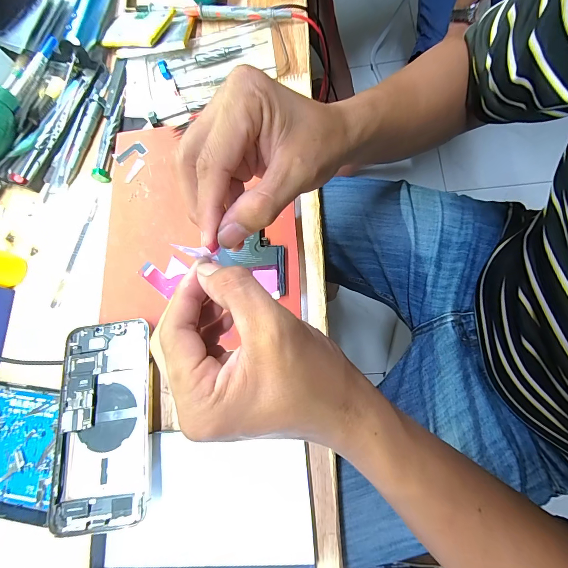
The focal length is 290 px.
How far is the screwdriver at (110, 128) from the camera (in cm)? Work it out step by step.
Opposite edges: (121, 59), (101, 182)
Real size across the view ≈ 14.3 cm
Apparent size = √((121 − 101)² + (182 − 59)²) = 125 px
Distance from the camera = focal length × real size ÷ apparent size = 290 × 14.3 ÷ 125 = 33.2 cm
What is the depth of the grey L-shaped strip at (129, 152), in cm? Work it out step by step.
Opposite edges: (118, 163), (144, 145)
Real size across the view ≈ 3.5 cm
Apparent size = √((144 − 118)² + (163 − 145)²) = 32 px
Distance from the camera = focal length × real size ÷ apparent size = 290 × 3.5 ÷ 32 = 31.7 cm
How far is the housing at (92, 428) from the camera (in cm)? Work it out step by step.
Opposite edges: (115, 322), (96, 533)
Real size across the view ≈ 17.7 cm
Apparent size = √((115 − 96)² + (533 − 322)²) = 212 px
Distance from the camera = focal length × real size ÷ apparent size = 290 × 17.7 ÷ 212 = 24.2 cm
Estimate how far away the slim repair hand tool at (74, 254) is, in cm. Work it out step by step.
Opposite edges: (97, 197), (53, 308)
Real size across the view ≈ 12.6 cm
Apparent size = √((97 − 53)² + (308 − 197)²) = 119 px
Distance from the camera = focal length × real size ÷ apparent size = 290 × 12.6 ÷ 119 = 30.7 cm
